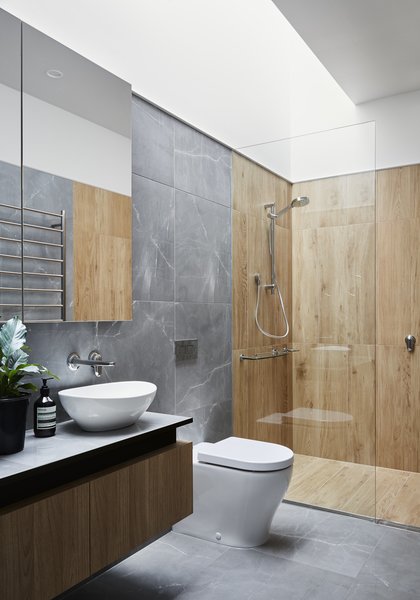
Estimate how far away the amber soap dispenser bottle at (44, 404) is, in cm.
184.9
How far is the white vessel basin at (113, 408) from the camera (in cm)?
187.1
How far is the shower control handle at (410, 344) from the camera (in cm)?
365.0
